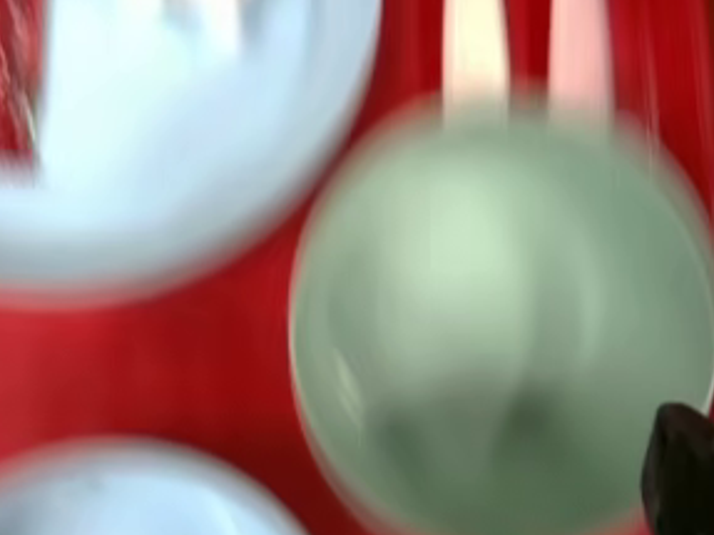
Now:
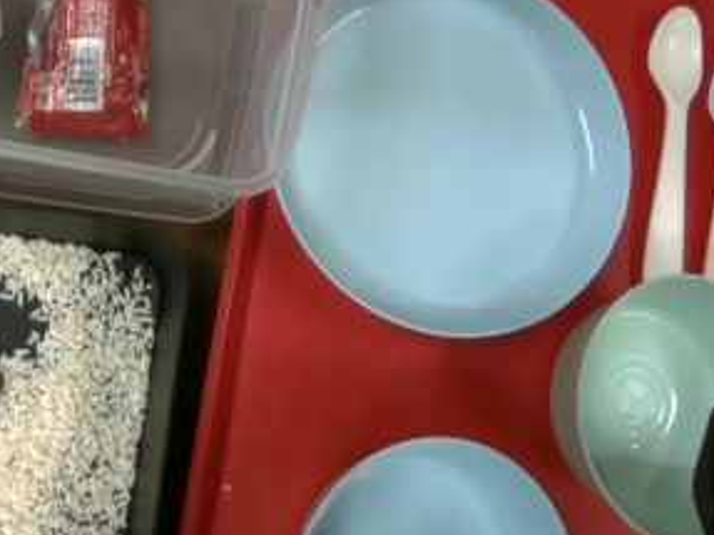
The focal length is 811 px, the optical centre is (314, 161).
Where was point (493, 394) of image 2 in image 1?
[223, 347]
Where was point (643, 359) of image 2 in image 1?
[462, 241]
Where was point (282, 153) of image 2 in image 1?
out of view
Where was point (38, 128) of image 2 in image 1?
out of view
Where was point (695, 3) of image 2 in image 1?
out of view
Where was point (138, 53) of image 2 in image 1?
out of view
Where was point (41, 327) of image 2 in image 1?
out of view
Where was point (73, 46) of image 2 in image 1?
out of view
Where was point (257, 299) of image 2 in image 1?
out of view
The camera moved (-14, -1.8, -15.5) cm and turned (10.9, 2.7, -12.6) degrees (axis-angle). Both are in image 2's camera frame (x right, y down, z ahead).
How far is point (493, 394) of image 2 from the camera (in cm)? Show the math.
In image 1: (223, 347)
Lens distortion: small
Corrected for the turn = (223, 347) rotated by (-10.9, -2.7, 12.6) degrees = (118, 489)
Shift in x = 118 − 493 = -375 px
Pixels from centre = 118 − 314 = -196 px
Depth = (focal length × move right − pixels from centre × move ahead) ÷ shift = (811 × (-14) − (-196) × (-15.5)) ÷ (-375) = (-11354 − 3038) ÷ (-375) = -14392 ÷ (-375) = 38.4 cm
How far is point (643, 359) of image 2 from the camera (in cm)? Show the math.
In image 1: (462, 241)
Lens distortion: small
Corrected for the turn = (462, 241) rotated by (-10.9, -2.7, 12.6) degrees = (389, 427)
Shift in x = 389 − 643 = -254 px
Pixels from centre = 389 − 314 = 75 px
Depth = (focal length × move right − pixels from centre × move ahead) ÷ shift = (811 × (-14) − 75 × (-15.5)) ÷ (-254) = (-11354 − (-1162.5)) ÷ (-254) = -10191.5 ÷ (-254) = 40.1 cm
